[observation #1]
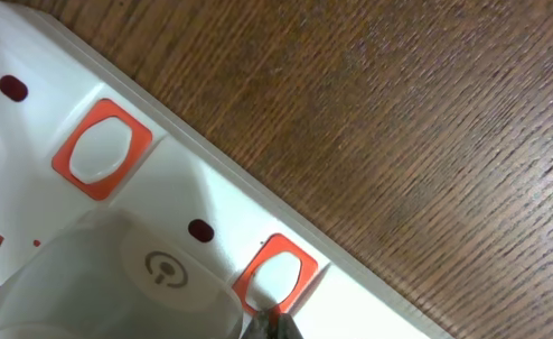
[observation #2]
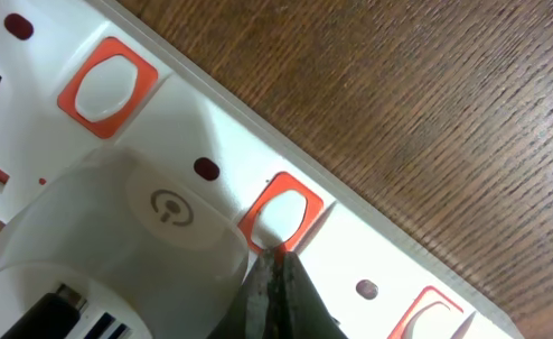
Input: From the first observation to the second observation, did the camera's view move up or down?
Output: Down.
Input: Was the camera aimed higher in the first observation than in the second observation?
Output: Yes.
